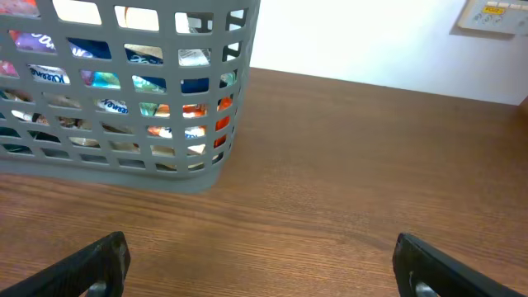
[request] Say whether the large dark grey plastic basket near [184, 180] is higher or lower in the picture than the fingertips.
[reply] Higher
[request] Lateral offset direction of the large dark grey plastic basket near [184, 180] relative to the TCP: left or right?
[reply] Left
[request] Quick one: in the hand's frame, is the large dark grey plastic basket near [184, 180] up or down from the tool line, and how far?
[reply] Down by 8.0 cm
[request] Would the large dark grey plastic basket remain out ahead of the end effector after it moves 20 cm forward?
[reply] No
